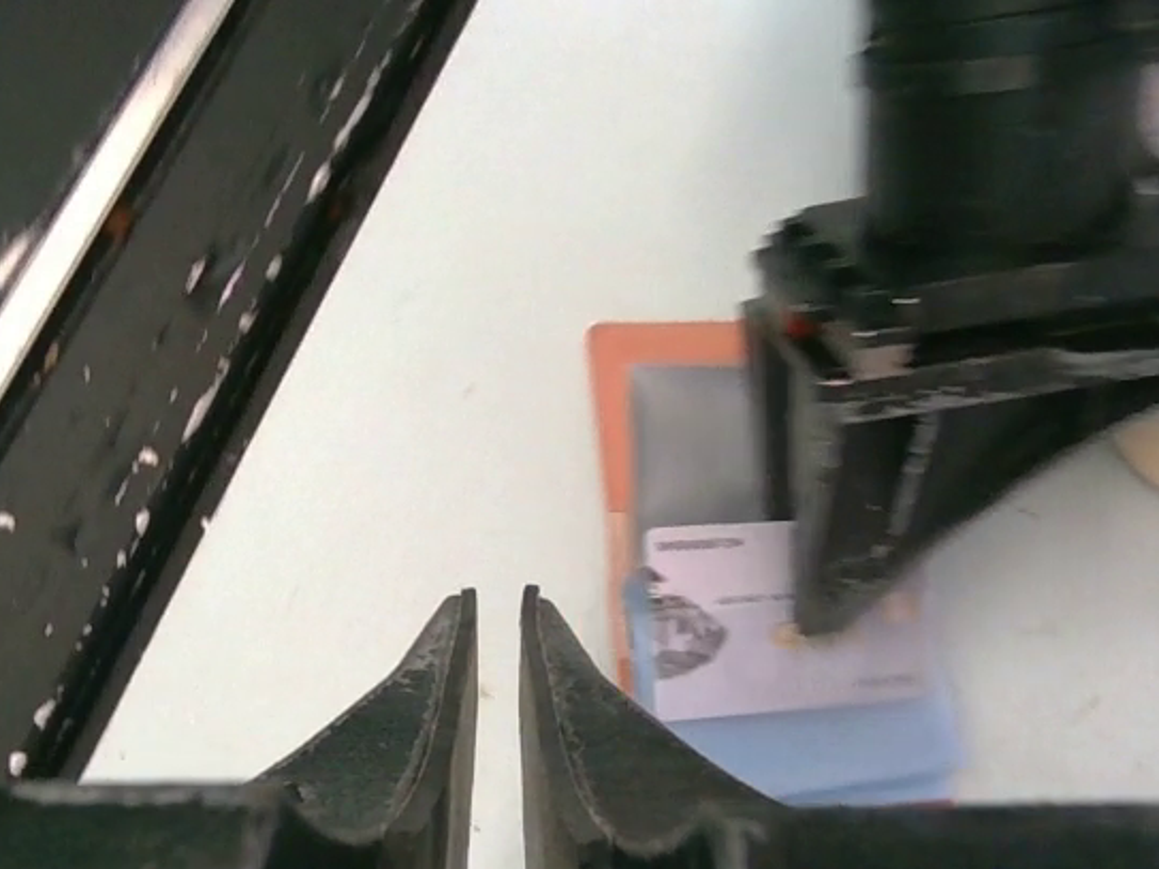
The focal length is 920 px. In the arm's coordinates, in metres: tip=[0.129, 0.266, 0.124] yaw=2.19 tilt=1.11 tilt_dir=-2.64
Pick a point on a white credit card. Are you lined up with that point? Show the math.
White credit card: pixel (739, 667)
Where the gripper would land if lowered vertically: (406, 651)
Offset right in the picture ≈ 0.095 m
Offset up in the picture ≈ -0.004 m
Picture right, in the arm's axes = (cos(yaw), sin(yaw)) = (cos(2.19), sin(2.19)) = (-0.580, 0.814)
Picture up, in the arm's axes = (-sin(yaw), cos(yaw)) = (-0.814, -0.580)
Move = offset right × picture right + offset up × picture up = 0.095 × (-0.580, 0.814) + (-0.004) × (-0.814, -0.580) = (-0.052, 0.080) m
Goal = tip + move = (0.129, 0.266) + (-0.052, 0.080) = (0.077, 0.346) m
Distance to move = √((-0.052)² + 0.080²) = 0.095 m
Lined up (within 0.02 m)? 0.095 ≥ 0.02, so no
